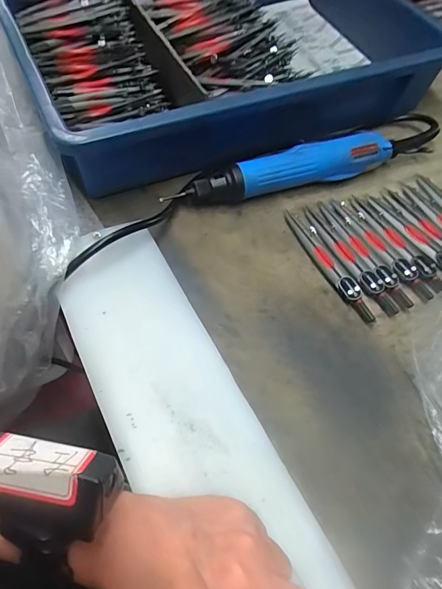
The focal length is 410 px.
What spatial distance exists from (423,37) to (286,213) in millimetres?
256

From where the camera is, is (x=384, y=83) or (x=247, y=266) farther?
(x=384, y=83)

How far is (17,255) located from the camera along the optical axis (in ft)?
0.968

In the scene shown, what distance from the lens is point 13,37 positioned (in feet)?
1.271

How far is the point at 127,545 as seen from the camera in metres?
0.200

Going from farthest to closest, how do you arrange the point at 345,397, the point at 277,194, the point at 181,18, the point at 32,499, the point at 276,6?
the point at 276,6, the point at 181,18, the point at 277,194, the point at 345,397, the point at 32,499

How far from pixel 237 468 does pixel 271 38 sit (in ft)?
1.298

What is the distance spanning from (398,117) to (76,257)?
389mm

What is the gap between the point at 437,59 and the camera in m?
0.438

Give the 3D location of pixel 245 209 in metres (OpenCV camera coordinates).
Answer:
(0.023, -0.081, 0.400)

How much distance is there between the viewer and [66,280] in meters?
0.318

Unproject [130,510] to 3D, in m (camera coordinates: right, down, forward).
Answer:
(-0.049, 0.117, 0.215)

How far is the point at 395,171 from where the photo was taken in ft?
1.463

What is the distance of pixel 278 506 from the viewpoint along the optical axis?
0.827 feet

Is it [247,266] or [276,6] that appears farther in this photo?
[276,6]

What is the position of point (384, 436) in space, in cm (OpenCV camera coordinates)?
(11.6, 10.1, 29.3)

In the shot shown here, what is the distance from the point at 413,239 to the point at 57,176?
31.9 centimetres

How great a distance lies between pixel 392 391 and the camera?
312 millimetres

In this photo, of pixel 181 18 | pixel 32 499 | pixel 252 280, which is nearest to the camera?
pixel 32 499

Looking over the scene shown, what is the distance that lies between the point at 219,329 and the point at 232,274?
55mm

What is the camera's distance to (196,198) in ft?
1.275

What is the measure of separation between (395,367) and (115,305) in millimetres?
224

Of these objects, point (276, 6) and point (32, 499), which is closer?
point (32, 499)
